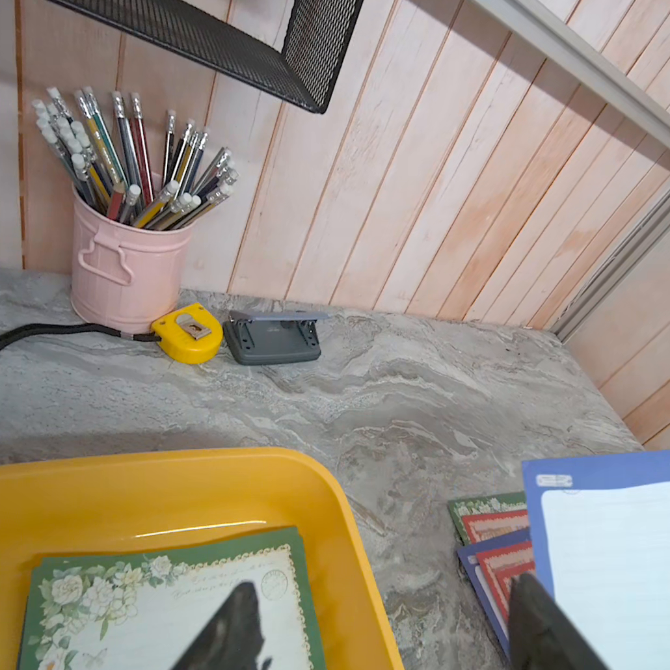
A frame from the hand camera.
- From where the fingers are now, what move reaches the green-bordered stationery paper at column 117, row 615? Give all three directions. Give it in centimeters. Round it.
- left 16 cm / down 17 cm / forward 11 cm
